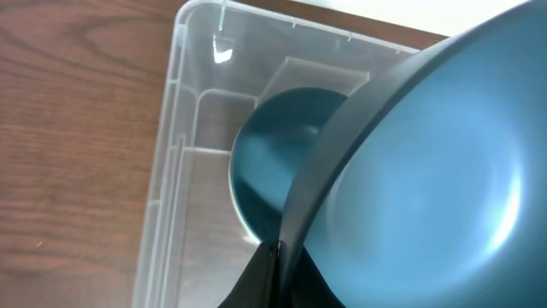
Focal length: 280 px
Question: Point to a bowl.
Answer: column 427, row 171

